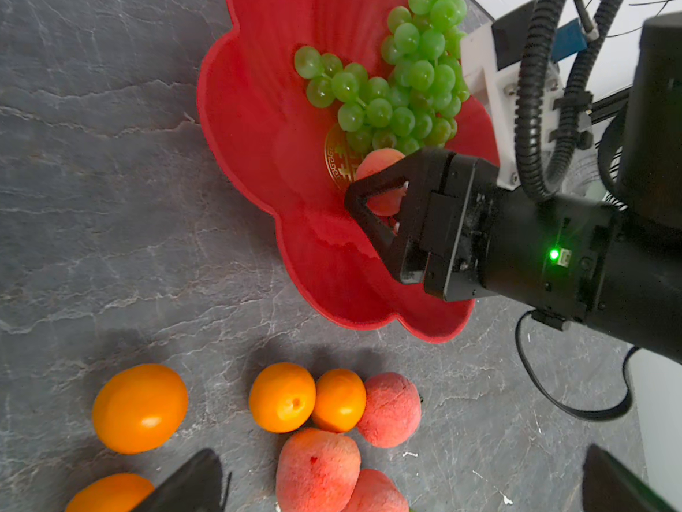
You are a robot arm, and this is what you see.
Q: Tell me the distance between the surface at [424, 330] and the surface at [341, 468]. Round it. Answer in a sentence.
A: The distance separating the surface at [424, 330] and the surface at [341, 468] is roughly 8 cm.
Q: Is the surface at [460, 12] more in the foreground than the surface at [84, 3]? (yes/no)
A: no
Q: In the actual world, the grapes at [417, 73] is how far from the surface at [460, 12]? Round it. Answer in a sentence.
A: A straight line from the grapes at [417, 73] to the surface at [460, 12] would be 6 cm long.
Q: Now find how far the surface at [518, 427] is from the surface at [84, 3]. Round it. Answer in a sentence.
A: The 3D distance between the surface at [84, 3] and the surface at [518, 427] comes to 43 cm.
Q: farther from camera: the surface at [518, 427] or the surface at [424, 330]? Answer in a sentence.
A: Between the surface at [518, 427] and the surface at [424, 330], the one lying at greater depth is the surface at [518, 427].
